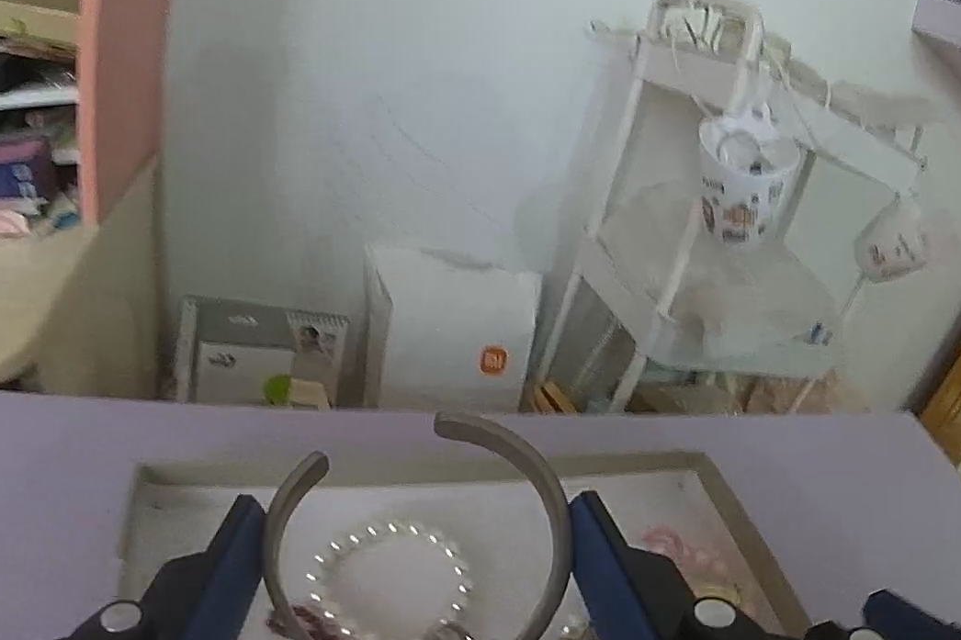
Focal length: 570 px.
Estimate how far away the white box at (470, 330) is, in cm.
81.7
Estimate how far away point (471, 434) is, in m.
0.139
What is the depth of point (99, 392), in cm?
48.0
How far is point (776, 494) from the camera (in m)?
0.320
